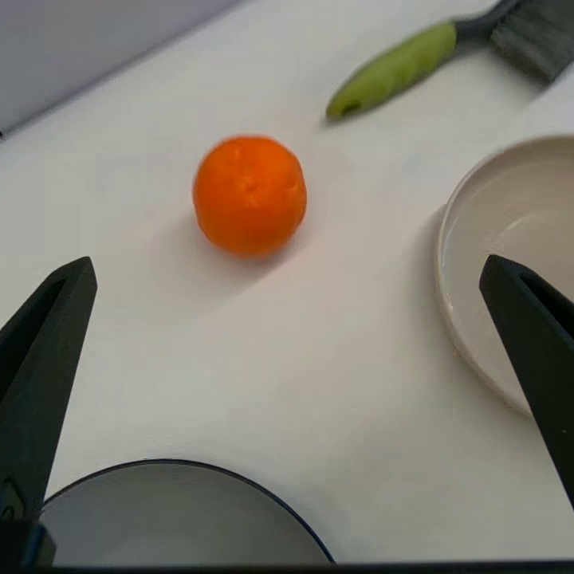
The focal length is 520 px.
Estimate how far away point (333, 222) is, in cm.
37.7
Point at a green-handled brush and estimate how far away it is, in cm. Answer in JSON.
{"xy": [540, 30], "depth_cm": 40.4}
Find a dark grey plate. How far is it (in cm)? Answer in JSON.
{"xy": [155, 513], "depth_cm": 30.3}
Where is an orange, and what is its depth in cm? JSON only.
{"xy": [250, 182], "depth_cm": 30.4}
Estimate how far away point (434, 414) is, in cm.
33.4
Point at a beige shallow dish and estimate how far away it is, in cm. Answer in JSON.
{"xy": [572, 204], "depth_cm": 37.6}
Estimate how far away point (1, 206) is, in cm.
37.9
